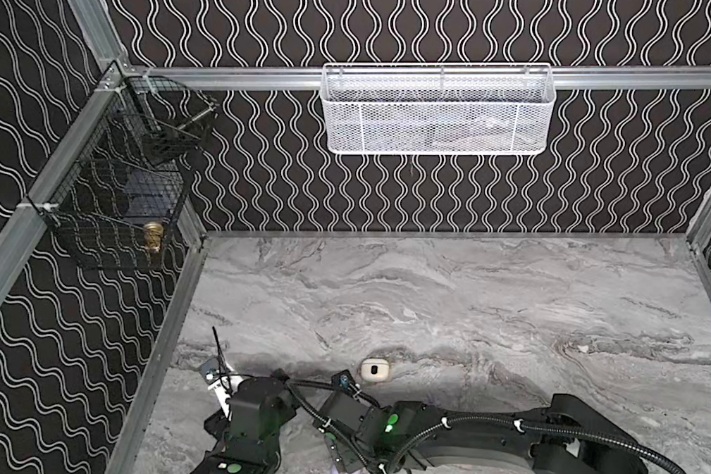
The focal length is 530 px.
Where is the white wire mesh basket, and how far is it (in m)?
(480, 115), 0.967 m
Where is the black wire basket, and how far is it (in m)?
(116, 188), 0.952 m
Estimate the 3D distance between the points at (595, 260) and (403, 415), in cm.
69.8
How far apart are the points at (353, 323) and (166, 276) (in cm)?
42.8
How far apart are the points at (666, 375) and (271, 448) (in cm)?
74.1
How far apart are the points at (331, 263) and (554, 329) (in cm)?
50.9
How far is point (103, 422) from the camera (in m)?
0.926
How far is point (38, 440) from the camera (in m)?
0.760
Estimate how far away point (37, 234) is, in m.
0.713
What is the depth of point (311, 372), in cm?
100.9
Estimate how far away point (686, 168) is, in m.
1.131
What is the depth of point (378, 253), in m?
1.199
